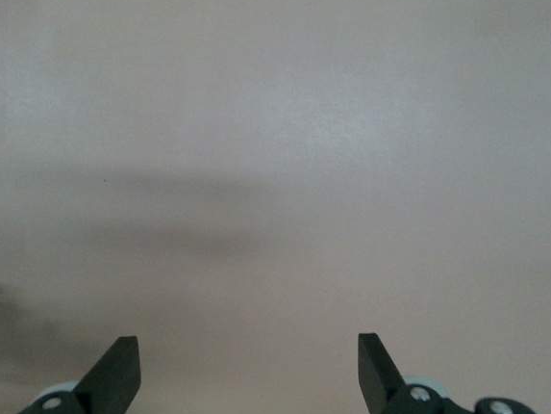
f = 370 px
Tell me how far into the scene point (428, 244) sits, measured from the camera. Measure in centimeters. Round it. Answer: 60 centimeters
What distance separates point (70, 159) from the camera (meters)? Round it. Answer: 0.57 meters
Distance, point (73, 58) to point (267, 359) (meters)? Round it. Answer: 0.56 meters
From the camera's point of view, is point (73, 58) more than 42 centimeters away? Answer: yes
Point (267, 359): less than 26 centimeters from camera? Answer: no
